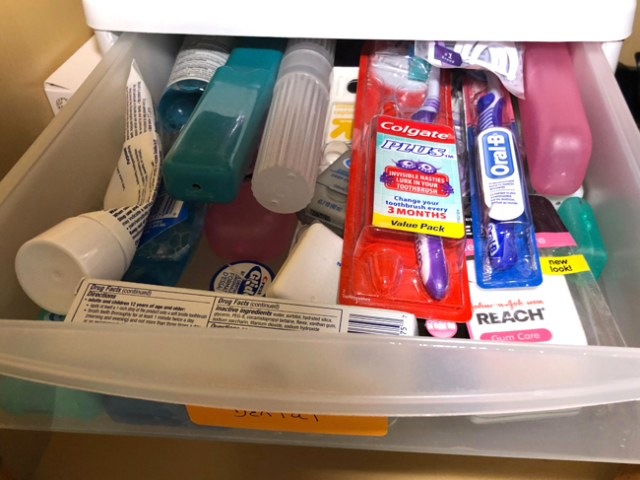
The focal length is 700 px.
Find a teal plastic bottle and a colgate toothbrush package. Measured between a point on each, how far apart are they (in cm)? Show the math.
Teal plastic bottle: at (225, 124), depth ≈ 49.2 cm
Colgate toothbrush package: at (404, 191), depth ≈ 46.5 cm
Gap in the image plane ≈ 13.2 cm
Depth gap = 49.2 - 46.5 = 2.7 cm
Distance = √(gap in the image plane² + depth gap²) = √(13.2² + 2.7²) = 13.5 cm
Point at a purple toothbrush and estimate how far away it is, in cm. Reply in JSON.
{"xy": [432, 242], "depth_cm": 46.4}
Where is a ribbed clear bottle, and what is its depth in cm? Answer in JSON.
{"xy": [295, 128], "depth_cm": 51.0}
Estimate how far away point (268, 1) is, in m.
0.485
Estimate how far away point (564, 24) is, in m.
0.483
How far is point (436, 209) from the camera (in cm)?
45.9
